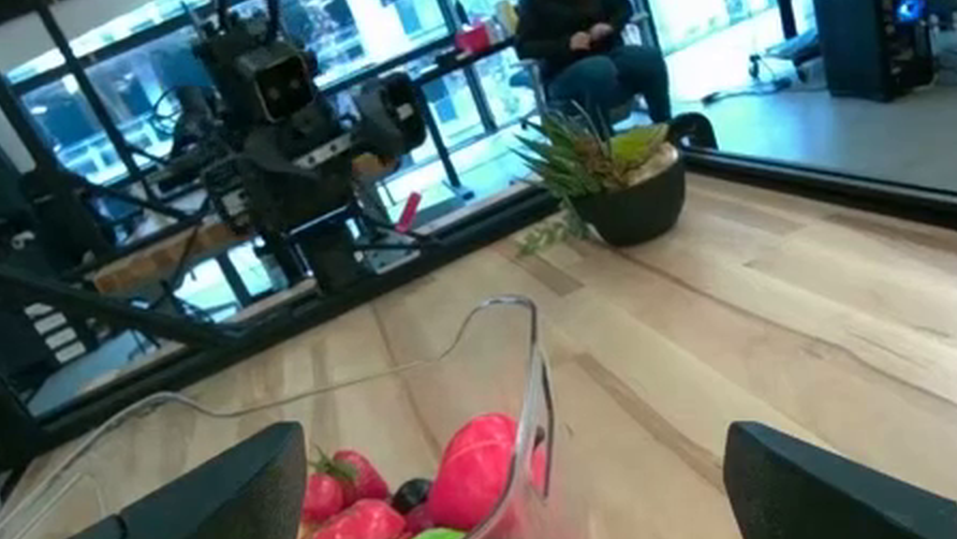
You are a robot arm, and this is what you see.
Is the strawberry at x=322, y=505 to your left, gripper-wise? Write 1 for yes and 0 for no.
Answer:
1
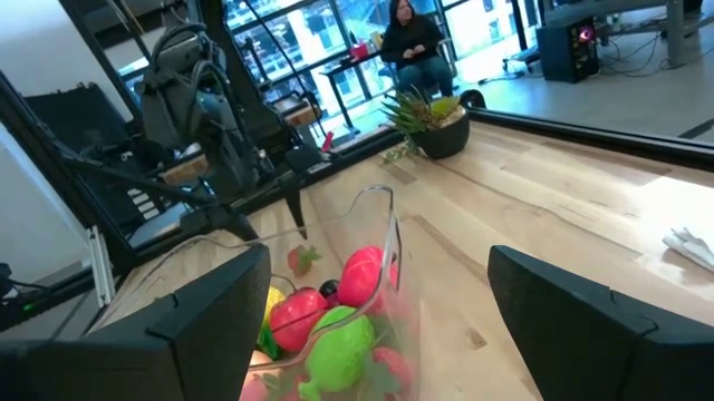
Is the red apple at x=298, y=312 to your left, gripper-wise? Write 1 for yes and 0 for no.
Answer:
1
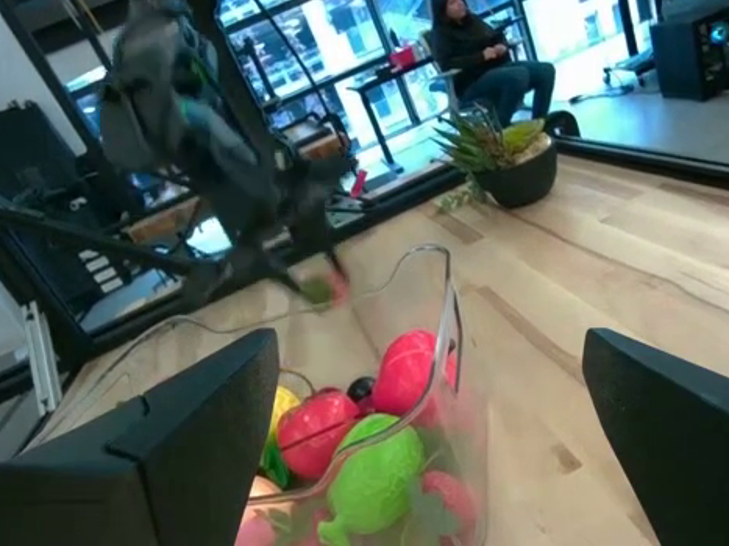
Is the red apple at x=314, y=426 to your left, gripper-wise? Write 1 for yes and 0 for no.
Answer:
1
